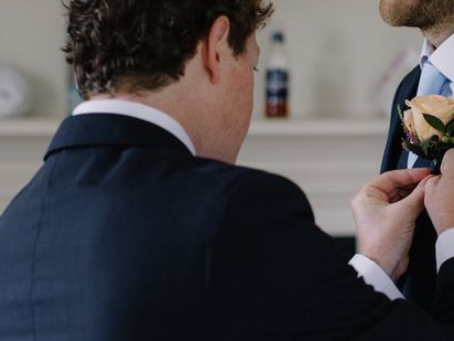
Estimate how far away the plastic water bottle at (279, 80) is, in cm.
361.5
